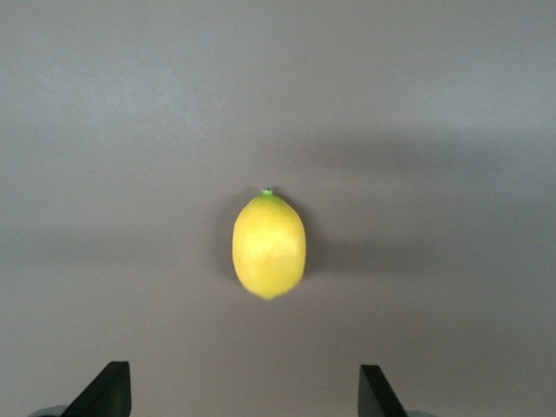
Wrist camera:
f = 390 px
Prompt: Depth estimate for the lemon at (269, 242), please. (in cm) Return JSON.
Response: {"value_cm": 30.9}

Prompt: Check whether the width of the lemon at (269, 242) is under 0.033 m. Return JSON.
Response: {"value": false}

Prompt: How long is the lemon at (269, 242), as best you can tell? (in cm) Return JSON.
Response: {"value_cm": 9.5}

